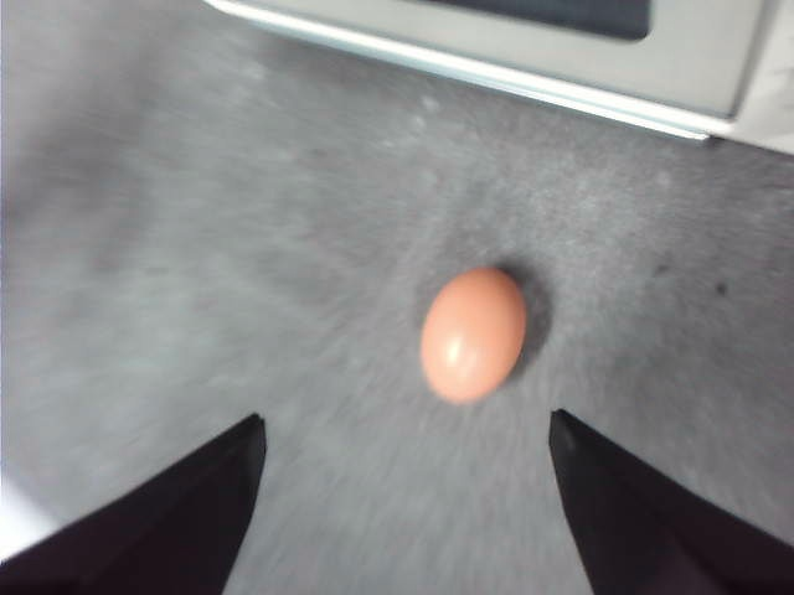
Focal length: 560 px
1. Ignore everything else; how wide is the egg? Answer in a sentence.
My estimate is 4 cm.
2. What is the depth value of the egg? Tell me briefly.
Roughly 23 cm.
